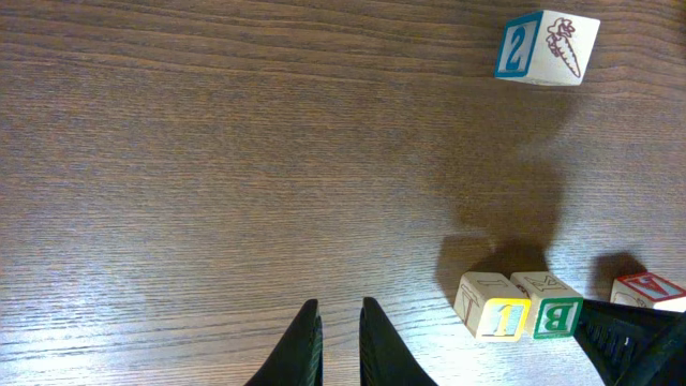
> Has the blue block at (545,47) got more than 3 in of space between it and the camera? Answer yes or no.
yes
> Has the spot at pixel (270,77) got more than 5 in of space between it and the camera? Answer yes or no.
yes
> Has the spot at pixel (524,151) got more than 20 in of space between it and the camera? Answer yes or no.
no
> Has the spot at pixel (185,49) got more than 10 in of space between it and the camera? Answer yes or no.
no
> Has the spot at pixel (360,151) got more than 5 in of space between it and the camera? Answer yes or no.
yes
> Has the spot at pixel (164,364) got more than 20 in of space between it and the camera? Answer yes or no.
no
